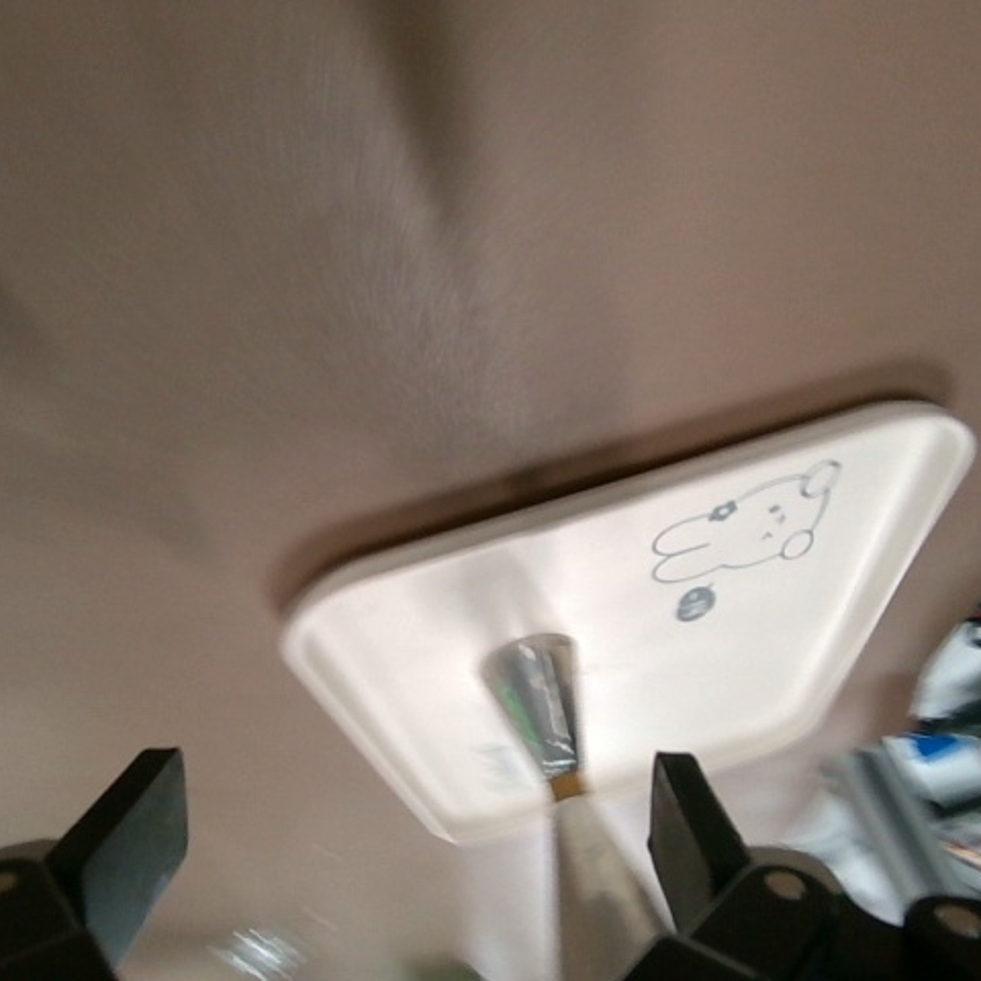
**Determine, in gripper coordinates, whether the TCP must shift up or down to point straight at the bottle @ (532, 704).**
Down.

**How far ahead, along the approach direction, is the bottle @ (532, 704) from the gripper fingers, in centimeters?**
About 13.2 cm.

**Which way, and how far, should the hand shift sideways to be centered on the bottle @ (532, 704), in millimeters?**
Right by 34 mm.

